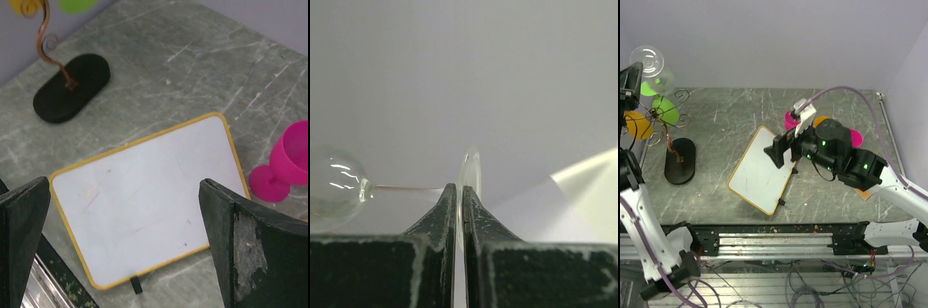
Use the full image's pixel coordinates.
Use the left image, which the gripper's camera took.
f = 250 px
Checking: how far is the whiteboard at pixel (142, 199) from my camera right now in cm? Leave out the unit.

40.4

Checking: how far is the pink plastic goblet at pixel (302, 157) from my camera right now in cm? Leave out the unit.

39.4

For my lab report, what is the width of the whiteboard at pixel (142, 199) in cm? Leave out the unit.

21.1

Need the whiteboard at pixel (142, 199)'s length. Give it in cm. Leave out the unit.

29.9

